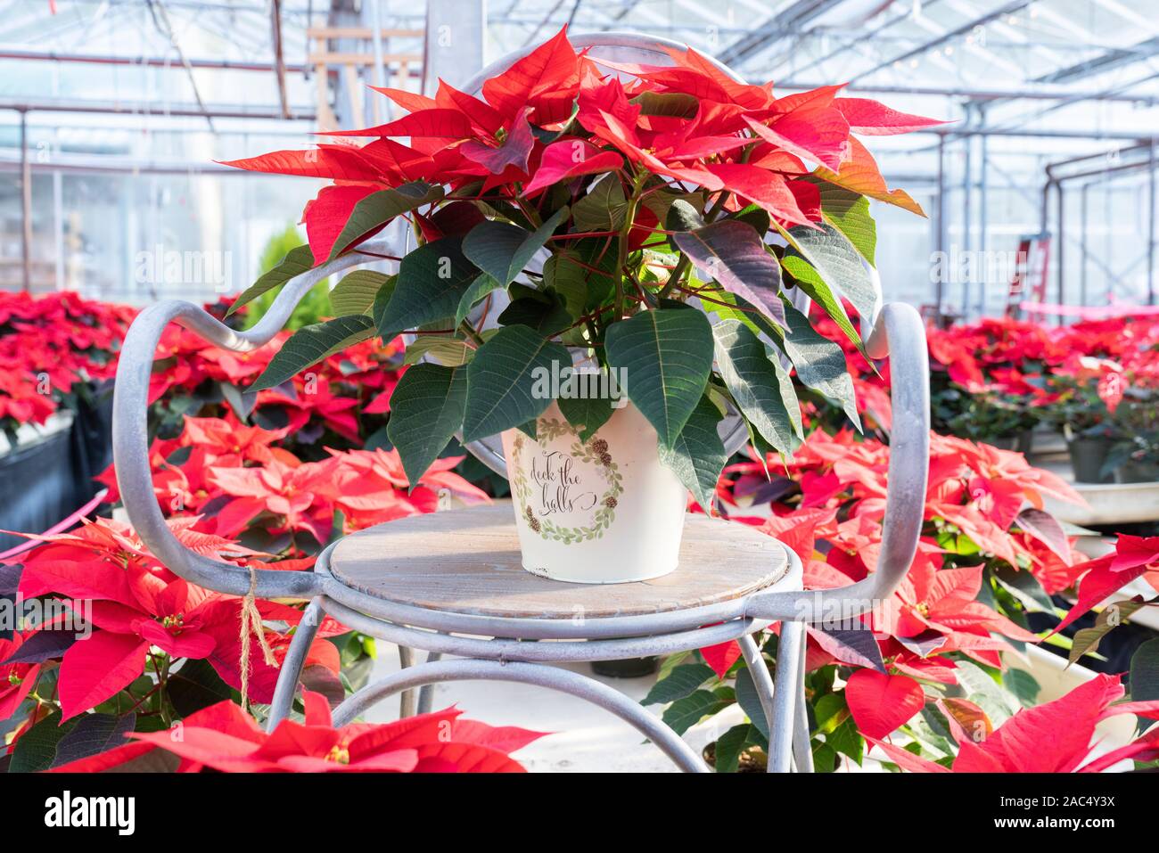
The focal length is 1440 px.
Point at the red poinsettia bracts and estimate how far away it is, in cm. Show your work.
Location: (598, 138)
Edge pixels: (233, 161), (934, 120)
Apparent size = sqrt((934 - 233)^2 + (161 - 120)^2) = 702 px
True size: about 54.3 cm
Depth = focal length * true size / apparent size = 1440 * 54.3 / 702 = 111.4 cm
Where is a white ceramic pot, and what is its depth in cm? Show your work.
Location: (594, 500)
Edge pixels: (505, 432), (675, 560)
Apparent size = sqrt((675 - 505)^2 + (560 - 432)^2) = 213 px
True size: about 18.1 cm
Depth = focal length * true size / apparent size = 1440 * 18.1 / 213 = 122.4 cm
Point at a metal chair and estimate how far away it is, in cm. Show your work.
Location: (554, 613)
Edge pixels: (126, 509), (896, 584)
Apparent size = sqrt((896 - 126)^2 + (584 - 509)^2) = 774 px
True size: about 61.6 cm
Depth = focal length * true size / apparent size = 1440 * 61.6 / 774 = 114.6 cm
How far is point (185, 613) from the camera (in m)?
1.296
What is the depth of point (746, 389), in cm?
113.2
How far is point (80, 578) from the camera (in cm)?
128.0
